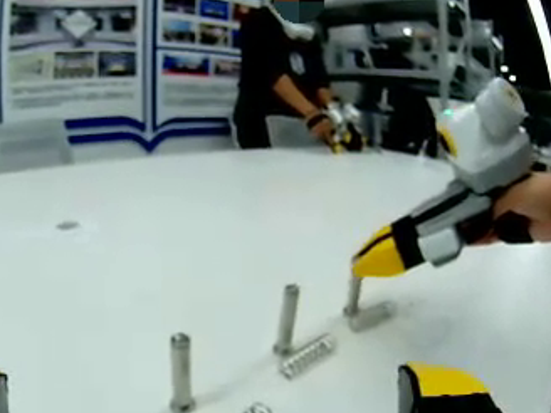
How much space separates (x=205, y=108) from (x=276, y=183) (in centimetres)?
189.4

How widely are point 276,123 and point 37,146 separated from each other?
0.984 m

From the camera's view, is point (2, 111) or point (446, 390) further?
point (2, 111)

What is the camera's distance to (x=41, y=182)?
0.733m

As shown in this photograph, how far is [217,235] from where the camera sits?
1.617 feet

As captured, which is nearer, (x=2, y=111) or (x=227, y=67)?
(x=2, y=111)

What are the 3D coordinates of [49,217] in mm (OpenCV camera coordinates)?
(-369, 18, 501)

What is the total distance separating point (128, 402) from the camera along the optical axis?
0.629 feet

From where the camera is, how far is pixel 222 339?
0.273 m

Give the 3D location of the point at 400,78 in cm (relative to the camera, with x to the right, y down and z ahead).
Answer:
(92.2, -88.8, 231.1)

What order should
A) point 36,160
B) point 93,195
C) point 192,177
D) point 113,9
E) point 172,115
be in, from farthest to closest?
1. point 172,115
2. point 113,9
3. point 36,160
4. point 192,177
5. point 93,195

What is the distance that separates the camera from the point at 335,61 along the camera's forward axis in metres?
2.797

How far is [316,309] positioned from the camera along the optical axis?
33.2cm

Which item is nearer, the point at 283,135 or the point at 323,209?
the point at 323,209

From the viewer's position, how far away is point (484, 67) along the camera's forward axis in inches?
113.49

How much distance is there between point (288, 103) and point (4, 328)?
1.411 m

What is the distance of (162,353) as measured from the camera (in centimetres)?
24.6

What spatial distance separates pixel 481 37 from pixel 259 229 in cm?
348.7

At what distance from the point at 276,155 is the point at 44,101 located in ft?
4.910

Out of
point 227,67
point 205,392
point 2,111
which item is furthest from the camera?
point 227,67

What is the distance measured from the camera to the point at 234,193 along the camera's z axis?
725 mm

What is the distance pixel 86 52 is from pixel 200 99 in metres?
0.909

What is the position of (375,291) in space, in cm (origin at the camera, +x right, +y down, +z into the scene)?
(11.2, 9.1, 37.2)
